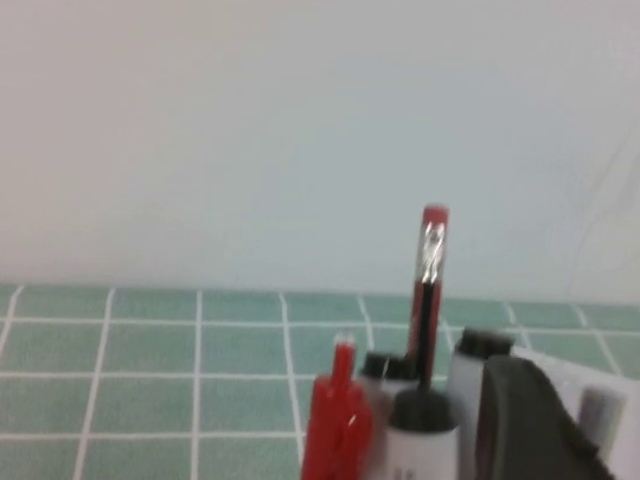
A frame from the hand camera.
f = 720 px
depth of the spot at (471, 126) 16.7 in or so.
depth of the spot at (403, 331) 17.6 in or so.
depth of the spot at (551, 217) 18.3 in or so.
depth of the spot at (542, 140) 17.1 in or so.
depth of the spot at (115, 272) 17.4 in or so.
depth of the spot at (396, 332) 17.5 in or so.
